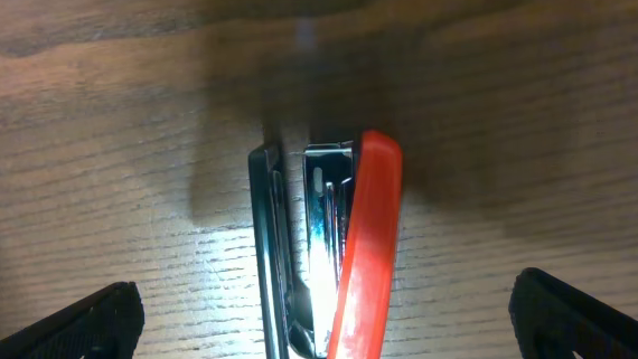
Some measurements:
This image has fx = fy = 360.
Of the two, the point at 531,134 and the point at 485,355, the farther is the point at 485,355.
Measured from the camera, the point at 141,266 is 13.1 cm away.
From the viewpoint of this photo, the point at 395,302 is 12.6 cm away.
